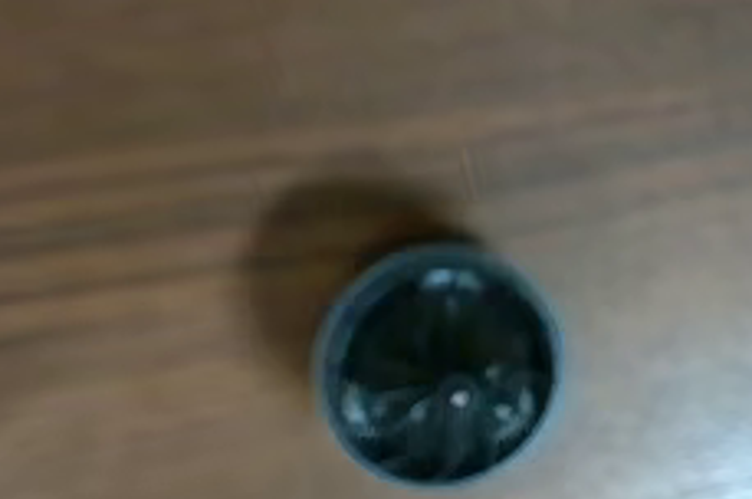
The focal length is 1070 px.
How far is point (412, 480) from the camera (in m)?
0.220
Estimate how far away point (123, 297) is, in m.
0.223
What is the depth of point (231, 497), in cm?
23.9
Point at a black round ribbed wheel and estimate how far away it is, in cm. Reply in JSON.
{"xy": [441, 339], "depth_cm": 21.4}
